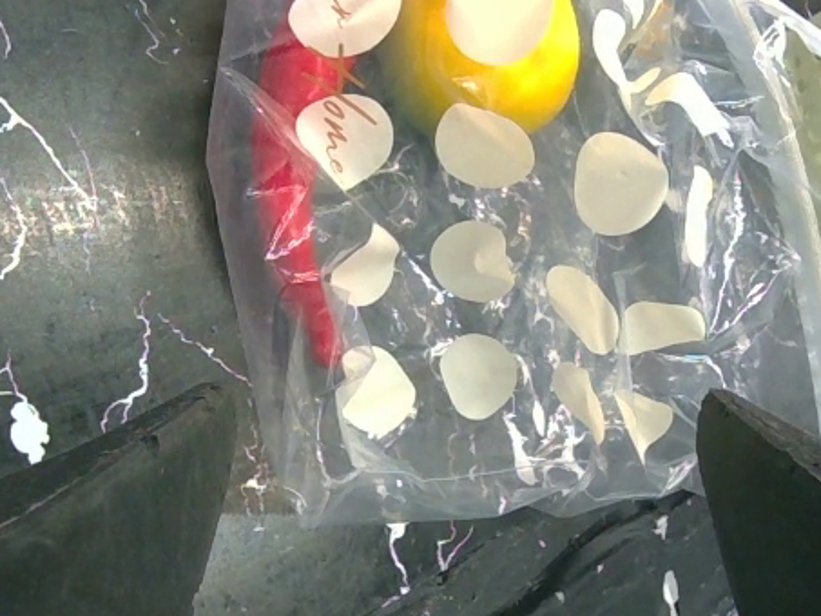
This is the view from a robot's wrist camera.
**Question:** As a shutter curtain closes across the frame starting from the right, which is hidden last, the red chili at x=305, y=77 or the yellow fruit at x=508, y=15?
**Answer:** The red chili.

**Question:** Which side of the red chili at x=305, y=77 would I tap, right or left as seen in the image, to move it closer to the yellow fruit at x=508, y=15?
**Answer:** Left.

